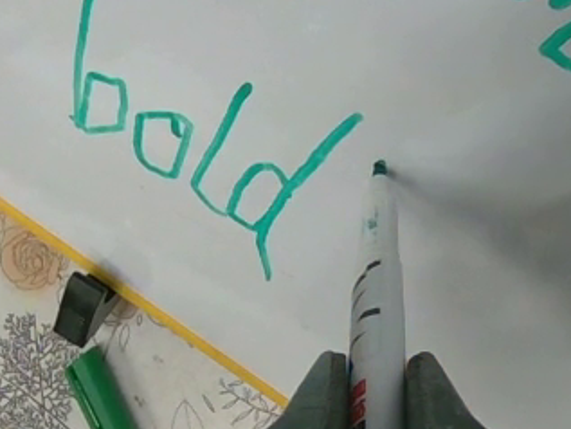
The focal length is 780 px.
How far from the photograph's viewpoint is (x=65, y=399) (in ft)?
1.054

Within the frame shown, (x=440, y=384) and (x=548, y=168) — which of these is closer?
(x=440, y=384)

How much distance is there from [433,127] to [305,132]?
0.036 meters

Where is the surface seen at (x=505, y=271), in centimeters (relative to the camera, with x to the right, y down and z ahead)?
(5.2, 1.3, 18.0)

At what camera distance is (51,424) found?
1.056 feet

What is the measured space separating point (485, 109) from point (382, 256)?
1.48 inches

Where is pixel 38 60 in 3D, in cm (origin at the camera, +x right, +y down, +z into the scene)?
(-7.0, -4.4, 23.8)

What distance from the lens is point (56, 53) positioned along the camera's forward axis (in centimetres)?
23.1

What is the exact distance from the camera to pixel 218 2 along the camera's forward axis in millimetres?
186

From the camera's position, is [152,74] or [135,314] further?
[135,314]

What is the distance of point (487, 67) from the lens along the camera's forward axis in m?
0.153

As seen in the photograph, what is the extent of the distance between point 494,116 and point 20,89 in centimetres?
15.5

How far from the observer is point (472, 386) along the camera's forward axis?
0.210 m

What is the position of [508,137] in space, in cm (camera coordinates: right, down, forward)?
(4.7, -1.6, 15.9)

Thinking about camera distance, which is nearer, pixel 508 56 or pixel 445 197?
pixel 508 56

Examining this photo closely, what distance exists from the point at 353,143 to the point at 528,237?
0.153 ft

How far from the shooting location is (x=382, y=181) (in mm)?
178

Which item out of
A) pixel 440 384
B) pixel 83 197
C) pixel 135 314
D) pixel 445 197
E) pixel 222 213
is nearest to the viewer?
pixel 440 384

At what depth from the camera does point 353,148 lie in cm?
18.7

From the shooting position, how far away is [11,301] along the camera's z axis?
0.329 m

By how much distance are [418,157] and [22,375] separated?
0.216m

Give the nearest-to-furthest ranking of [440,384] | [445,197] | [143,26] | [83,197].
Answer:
1. [440,384]
2. [445,197]
3. [143,26]
4. [83,197]
